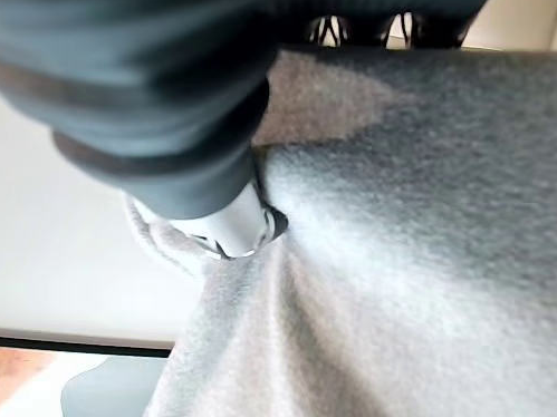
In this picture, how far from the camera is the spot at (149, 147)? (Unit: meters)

Approximately 0.062 m.

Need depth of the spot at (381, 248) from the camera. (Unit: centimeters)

Looks like 10.0 cm.

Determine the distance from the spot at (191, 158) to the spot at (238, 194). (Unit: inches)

1.1 in

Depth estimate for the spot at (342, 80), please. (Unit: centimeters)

10.3 cm, roughly.

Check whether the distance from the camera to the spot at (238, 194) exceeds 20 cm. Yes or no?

no

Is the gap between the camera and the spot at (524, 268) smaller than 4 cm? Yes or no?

no

